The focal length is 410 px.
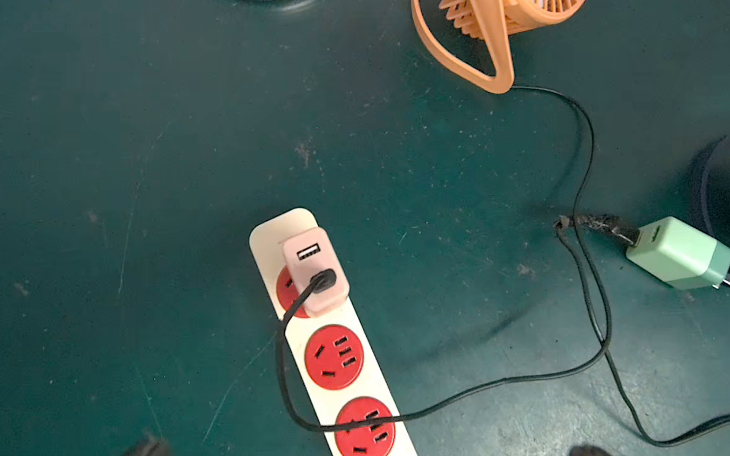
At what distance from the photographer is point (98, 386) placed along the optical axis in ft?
0.89

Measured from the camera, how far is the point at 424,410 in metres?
0.25

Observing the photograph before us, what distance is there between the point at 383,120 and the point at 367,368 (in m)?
0.17

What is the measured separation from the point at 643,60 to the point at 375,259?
0.898 feet

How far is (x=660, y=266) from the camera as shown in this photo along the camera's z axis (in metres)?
0.29

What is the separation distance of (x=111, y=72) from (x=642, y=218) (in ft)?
1.37

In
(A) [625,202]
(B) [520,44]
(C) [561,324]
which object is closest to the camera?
(C) [561,324]

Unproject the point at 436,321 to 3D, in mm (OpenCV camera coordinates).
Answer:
(50, 61, 288)

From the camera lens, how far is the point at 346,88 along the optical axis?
1.069 feet

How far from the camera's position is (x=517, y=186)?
0.31m

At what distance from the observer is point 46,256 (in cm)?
28.8

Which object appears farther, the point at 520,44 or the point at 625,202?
the point at 520,44

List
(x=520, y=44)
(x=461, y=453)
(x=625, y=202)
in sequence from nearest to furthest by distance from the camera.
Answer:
(x=461, y=453) < (x=625, y=202) < (x=520, y=44)

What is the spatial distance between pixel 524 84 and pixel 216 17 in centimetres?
25.2

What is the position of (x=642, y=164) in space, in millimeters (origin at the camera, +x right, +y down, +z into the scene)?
(217, -46, 321)

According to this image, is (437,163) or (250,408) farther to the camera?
(437,163)

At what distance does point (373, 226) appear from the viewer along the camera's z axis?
30.2 cm

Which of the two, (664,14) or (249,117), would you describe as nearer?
(249,117)

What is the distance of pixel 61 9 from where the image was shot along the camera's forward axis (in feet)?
1.09

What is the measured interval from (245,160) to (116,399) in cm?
17.2

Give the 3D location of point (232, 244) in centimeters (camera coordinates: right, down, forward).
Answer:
(-9.4, 1.1, 29.5)

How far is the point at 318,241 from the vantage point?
22.1 centimetres

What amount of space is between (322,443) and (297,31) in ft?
0.94
